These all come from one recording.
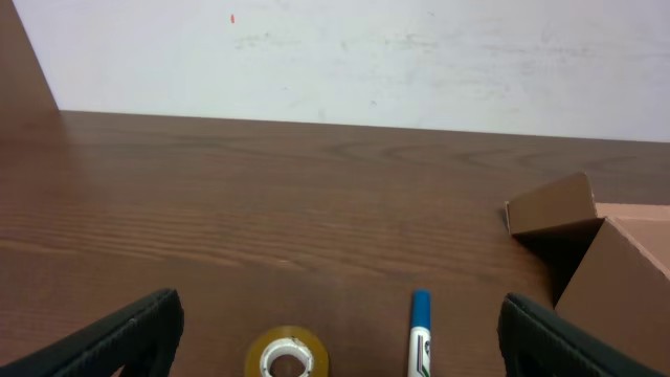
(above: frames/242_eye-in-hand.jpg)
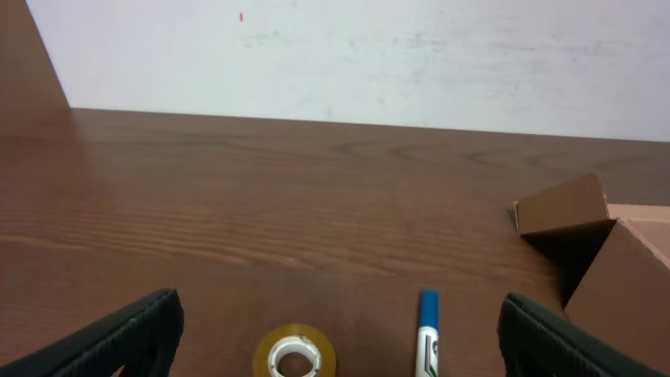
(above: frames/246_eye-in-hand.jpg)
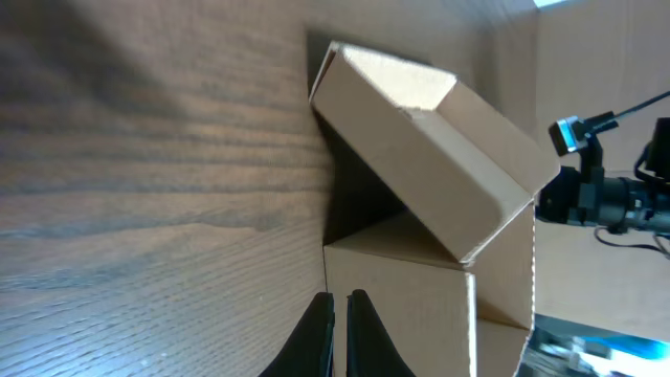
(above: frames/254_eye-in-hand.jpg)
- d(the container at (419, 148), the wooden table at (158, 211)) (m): 0.13
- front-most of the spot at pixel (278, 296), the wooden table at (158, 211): wooden table at (158, 211)
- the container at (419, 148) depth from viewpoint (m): 0.18
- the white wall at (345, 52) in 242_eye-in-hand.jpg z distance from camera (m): 0.53
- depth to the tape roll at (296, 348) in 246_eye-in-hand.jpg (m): 0.24
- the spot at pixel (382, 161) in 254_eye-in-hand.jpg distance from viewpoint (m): 0.20
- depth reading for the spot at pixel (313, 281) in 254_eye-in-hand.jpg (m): 0.23
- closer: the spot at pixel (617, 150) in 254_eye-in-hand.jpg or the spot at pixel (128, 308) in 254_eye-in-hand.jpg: spot at pixel (128, 308) in 254_eye-in-hand.jpg
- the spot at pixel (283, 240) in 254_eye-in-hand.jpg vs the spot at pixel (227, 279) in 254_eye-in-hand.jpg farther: spot at pixel (283, 240) in 254_eye-in-hand.jpg
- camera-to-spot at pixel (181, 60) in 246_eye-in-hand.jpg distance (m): 0.57
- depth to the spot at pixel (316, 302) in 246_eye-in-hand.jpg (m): 0.29
